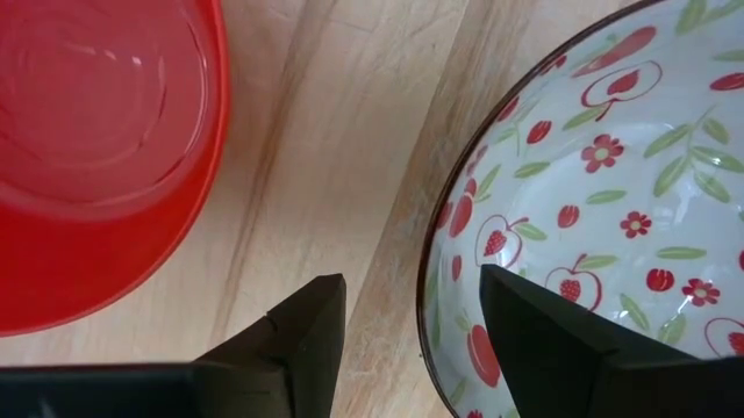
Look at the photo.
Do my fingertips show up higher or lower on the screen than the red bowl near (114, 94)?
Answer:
lower
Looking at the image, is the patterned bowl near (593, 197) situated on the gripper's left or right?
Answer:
right
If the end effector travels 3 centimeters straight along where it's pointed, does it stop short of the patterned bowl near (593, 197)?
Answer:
nope
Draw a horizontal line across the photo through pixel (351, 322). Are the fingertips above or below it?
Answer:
above
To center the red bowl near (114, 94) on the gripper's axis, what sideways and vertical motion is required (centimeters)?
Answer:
left by 8.9, then up by 5.1
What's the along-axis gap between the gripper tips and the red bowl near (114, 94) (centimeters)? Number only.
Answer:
2.2
